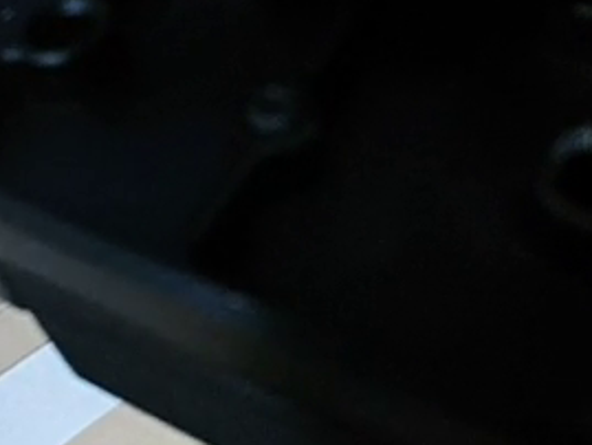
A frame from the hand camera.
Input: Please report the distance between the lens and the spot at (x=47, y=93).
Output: Depth: 4.1 cm.
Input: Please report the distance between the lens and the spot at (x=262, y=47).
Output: Depth: 4.1 cm.
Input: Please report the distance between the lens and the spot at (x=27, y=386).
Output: Depth: 12.8 cm.
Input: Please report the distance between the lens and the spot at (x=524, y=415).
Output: Depth: 2.8 cm.
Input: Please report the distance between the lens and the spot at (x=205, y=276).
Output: Depth: 3.4 cm.
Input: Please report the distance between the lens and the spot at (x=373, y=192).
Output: Depth: 3.5 cm.
